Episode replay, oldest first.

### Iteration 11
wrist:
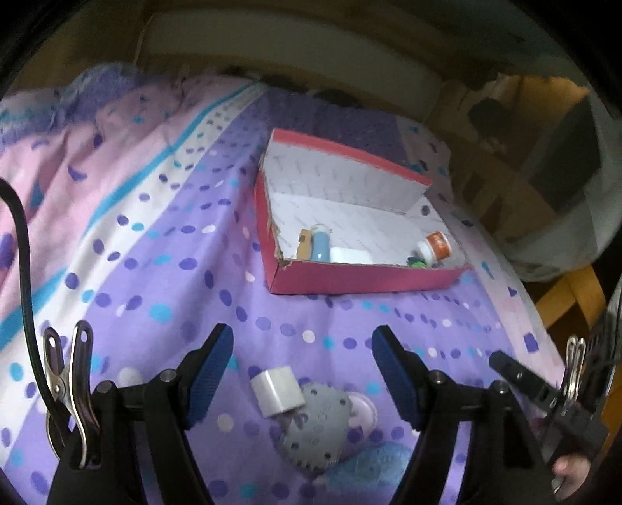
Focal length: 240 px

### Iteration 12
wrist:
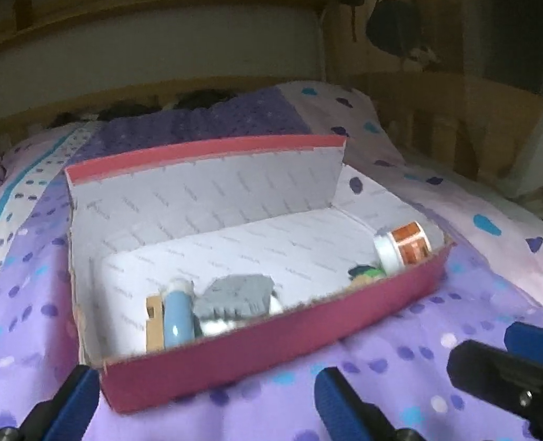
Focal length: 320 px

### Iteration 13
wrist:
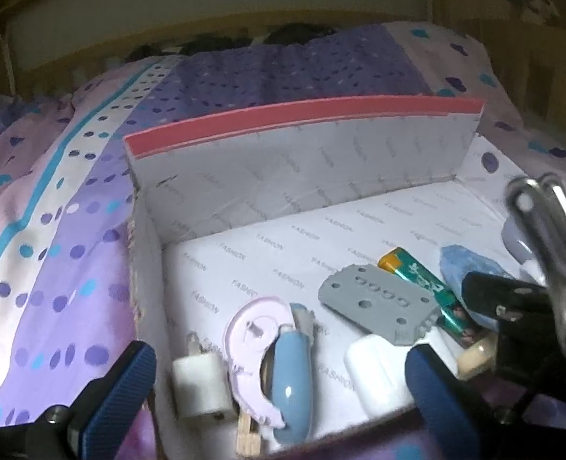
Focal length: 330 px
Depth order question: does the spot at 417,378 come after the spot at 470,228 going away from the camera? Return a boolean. false
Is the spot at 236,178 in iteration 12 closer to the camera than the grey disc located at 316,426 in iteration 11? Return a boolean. false
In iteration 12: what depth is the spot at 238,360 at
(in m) approximately 0.151 m
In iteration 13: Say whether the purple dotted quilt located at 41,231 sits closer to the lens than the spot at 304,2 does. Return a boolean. true
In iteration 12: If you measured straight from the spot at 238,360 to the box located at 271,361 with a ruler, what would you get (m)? approximately 0.023 m
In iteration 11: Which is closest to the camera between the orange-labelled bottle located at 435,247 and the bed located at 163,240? the bed
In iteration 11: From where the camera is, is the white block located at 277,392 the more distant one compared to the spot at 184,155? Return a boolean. false
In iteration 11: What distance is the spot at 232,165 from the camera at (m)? approximately 0.277 m
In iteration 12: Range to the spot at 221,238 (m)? approximately 0.297 m
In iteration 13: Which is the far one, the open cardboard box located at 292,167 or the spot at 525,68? the spot at 525,68
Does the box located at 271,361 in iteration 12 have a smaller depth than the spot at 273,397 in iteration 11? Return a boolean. false
